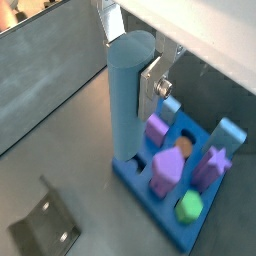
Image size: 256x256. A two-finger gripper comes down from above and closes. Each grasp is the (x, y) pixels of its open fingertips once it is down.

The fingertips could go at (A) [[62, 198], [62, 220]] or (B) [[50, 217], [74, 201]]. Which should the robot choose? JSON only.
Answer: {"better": "B", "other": "slips"}

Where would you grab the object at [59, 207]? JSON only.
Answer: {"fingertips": [[55, 212], [65, 200]]}

